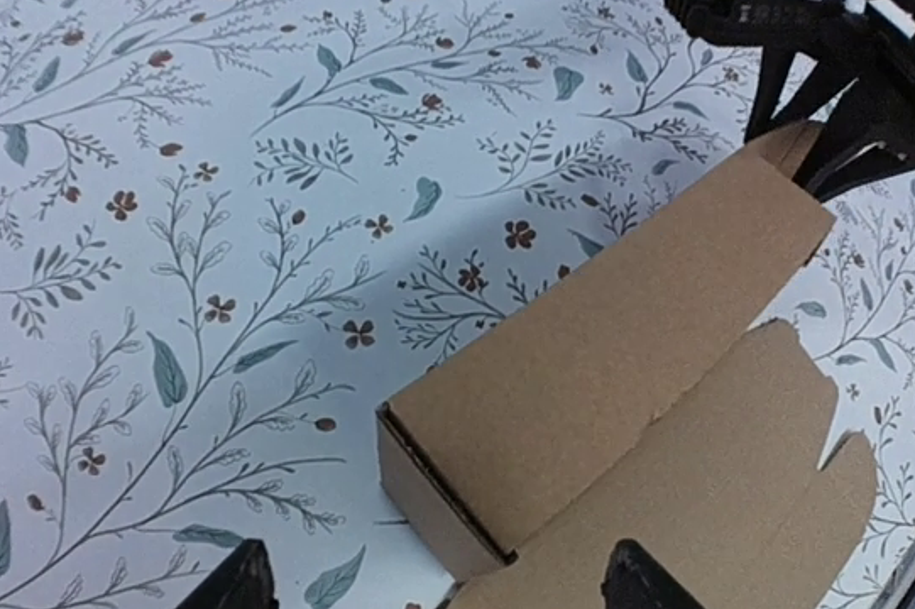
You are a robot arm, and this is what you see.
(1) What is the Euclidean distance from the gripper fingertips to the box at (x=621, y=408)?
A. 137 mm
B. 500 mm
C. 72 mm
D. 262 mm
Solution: C. 72 mm
